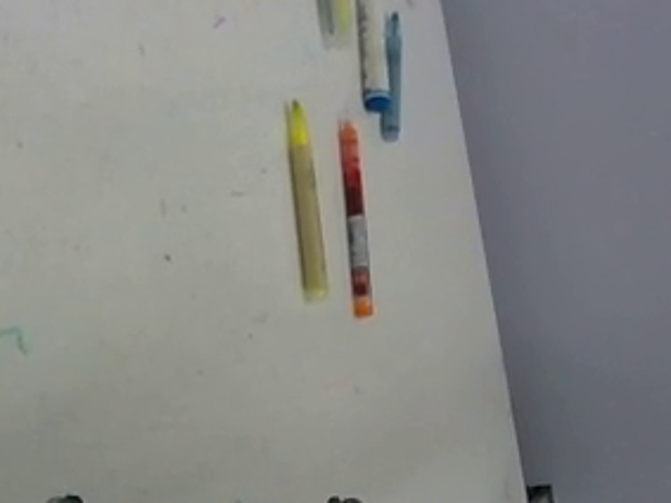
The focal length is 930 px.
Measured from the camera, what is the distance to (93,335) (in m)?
0.321

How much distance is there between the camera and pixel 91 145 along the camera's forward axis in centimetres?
34.1

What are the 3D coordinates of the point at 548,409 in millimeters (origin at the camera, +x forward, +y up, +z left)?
(827, -141, -189)

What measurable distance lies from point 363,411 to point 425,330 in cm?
12.7

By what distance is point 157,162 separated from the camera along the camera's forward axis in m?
0.379

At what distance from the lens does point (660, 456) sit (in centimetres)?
79.0

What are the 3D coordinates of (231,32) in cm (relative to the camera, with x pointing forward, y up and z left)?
(45.6, 10.4, 5.1)

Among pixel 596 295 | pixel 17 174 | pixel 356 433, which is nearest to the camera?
pixel 17 174

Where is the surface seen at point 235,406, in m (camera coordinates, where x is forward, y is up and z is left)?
(0.397, -0.068, 0.044)

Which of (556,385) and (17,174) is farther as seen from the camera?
(556,385)

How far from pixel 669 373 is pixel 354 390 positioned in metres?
0.384

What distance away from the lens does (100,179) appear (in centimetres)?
34.3

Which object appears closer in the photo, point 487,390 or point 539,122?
point 487,390

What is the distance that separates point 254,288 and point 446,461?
10.02 inches

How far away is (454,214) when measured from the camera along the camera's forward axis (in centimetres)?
73.2

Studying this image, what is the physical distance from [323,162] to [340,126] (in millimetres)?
40

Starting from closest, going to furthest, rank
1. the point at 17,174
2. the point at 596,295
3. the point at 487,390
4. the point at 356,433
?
the point at 17,174 → the point at 356,433 → the point at 487,390 → the point at 596,295

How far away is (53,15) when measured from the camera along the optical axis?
0.336m

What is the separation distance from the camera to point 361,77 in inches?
23.72

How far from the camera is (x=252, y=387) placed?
41.3 centimetres

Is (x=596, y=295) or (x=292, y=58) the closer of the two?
(x=292, y=58)

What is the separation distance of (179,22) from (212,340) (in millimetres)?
140

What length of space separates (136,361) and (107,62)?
0.380 feet
